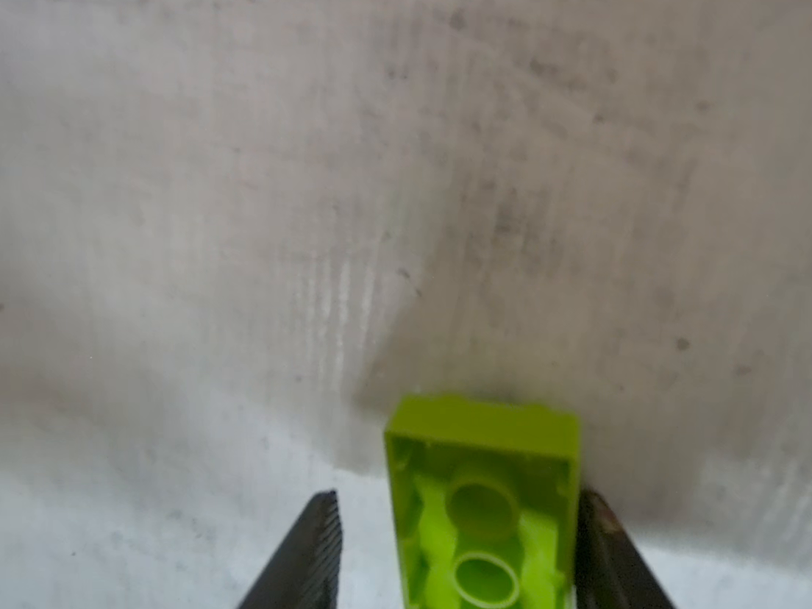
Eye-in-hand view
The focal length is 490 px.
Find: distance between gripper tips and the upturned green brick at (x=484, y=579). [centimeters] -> 0.9 centimeters away.
